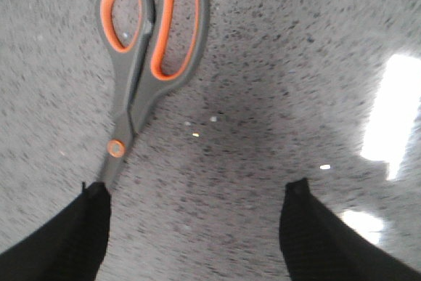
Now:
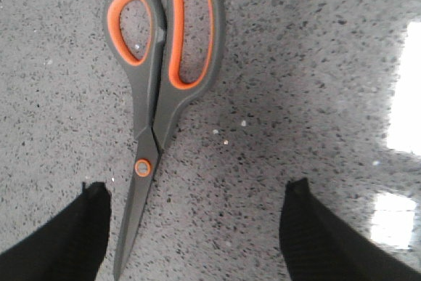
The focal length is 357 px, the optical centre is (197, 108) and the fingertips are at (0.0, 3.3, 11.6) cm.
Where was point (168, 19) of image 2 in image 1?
[157, 14]
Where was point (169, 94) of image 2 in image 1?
[148, 83]
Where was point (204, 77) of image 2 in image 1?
[182, 71]
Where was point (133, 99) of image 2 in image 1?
[114, 83]
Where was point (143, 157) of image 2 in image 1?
[117, 138]
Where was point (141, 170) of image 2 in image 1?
[114, 150]
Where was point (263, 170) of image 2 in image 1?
[226, 163]
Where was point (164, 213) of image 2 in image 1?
[131, 194]
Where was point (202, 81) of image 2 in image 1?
[181, 75]
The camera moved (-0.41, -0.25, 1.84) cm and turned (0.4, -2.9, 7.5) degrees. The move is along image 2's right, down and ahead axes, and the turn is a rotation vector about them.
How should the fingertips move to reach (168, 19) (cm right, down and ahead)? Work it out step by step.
Same point in image 1: (157, 14)
Lens distortion: small
Corrected for the turn = (157, 14) rotated by (-0.4, 2.9, -7.5) degrees = (164, 22)
Shift in x = 164 - 168 = -4 px, too small to triangulate
Depth ≈ 21.2 cm
Right of the camera = (x - centre x) × depth / focal length = (168 - 197) × 21.2 / 357 = -1.7 cm
Down from the camera = (y - centre y) × depth / focal length = (19 - 108) × 21.2 / 357 = -5.3 cm
Offset = (right, down, depth) - fingertips = (-1.7, -5.3, 21.2) - (0.0, 3.3, 11.6) = (-1.7, -8.6, 9.6) cm
Would the fingertips close on that exact spot? no
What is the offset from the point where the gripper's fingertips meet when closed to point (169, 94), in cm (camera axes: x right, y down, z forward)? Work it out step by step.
Same point in image 1: (148, 83)
Lens distortion: small
Corrected for the turn = (148, 83) rotated by (-0.4, 2.9, -7.5) degrees = (164, 91)
Shift in x = 164 - 169 = -5 px, too small to triangulate
Depth ≈ 21.0 cm
Right of the camera = (x - centre x) × depth / focal length = (169 - 197) × 21.0 / 357 = -1.6 cm
Down from the camera = (y - centre y) × depth / focal length = (94 - 108) × 21.0 / 357 = -0.8 cm
Offset = (right, down, depth) - fingertips = (-1.6, -0.8, 21.0) - (0.0, 3.3, 11.6) = (-1.6, -4.1, 9.4) cm
Would the fingertips close on that exact spot? no
